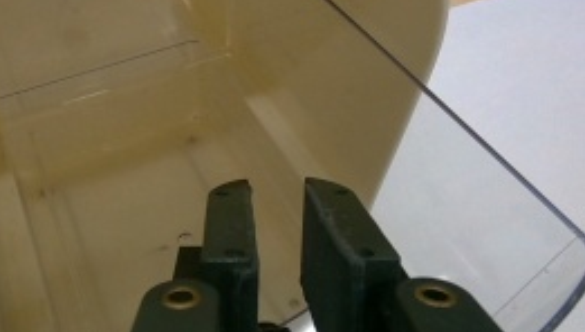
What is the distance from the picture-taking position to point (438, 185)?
0.442 ft

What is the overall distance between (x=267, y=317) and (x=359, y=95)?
0.129 meters

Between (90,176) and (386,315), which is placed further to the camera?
(90,176)

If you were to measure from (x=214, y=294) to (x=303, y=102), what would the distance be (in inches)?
4.83

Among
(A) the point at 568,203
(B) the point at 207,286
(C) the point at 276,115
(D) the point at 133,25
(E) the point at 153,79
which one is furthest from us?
(A) the point at 568,203

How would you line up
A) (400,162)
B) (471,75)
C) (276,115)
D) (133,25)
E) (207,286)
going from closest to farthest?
(207,286) < (400,162) < (276,115) < (133,25) < (471,75)

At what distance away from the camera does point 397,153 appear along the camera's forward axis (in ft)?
0.481

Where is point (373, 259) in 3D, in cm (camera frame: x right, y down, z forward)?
(1.3, 1.5, 7.8)

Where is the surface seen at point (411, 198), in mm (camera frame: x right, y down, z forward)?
(35, 10, 148)

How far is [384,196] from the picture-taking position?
162 mm

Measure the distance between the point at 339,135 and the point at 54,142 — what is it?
172 millimetres

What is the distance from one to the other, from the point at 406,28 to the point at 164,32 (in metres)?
0.161

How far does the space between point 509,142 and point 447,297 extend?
31.6cm

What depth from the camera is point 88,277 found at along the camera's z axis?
0.777 ft

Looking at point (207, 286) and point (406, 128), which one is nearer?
point (207, 286)

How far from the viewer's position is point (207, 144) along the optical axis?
0.301 meters

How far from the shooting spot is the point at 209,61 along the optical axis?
0.829ft

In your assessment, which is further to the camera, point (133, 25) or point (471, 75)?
point (471, 75)

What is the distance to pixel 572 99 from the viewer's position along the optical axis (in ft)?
1.297

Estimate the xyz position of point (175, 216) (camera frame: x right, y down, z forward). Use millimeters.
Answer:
(-65, 28, 266)

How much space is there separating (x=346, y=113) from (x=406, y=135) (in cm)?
2.8

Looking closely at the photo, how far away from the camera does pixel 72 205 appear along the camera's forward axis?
0.865ft

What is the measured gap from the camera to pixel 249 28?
0.204m
